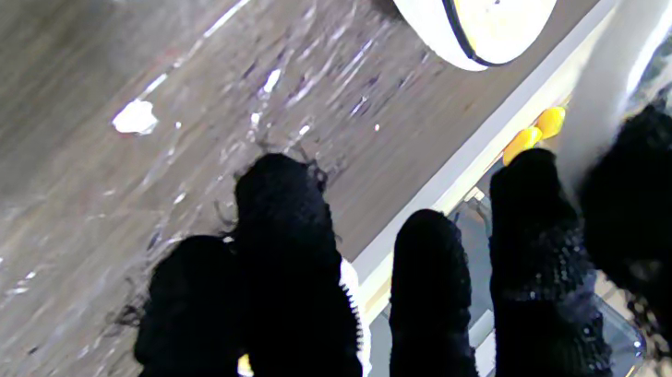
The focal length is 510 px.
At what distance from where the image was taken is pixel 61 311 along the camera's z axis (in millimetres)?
202

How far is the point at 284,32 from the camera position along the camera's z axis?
0.187 m

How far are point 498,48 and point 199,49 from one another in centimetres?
11.5

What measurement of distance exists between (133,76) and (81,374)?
175 millimetres

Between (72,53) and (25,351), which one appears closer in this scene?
(72,53)

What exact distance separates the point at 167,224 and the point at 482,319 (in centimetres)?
38.7

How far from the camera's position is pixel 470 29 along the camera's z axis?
185mm

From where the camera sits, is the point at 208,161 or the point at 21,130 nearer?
the point at 21,130

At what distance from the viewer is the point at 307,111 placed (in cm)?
24.2

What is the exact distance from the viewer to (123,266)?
0.701 feet

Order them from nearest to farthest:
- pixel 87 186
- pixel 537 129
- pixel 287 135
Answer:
pixel 87 186, pixel 287 135, pixel 537 129

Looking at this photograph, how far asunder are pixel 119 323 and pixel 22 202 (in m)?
0.117

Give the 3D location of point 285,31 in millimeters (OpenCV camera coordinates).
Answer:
(-16, -54, 186)

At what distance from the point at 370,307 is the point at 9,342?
38.3 cm

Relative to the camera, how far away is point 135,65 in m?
0.146

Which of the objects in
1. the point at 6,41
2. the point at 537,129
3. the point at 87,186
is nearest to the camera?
the point at 6,41

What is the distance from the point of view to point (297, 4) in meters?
0.180

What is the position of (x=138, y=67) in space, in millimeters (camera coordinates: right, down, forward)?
(-52, -32, 147)

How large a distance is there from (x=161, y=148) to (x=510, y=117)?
0.444 m

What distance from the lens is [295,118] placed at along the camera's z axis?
0.238 meters

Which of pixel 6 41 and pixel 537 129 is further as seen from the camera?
pixel 537 129

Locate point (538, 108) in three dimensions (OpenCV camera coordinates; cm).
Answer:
(22.8, -9.0, 55.1)

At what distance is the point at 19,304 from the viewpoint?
179mm
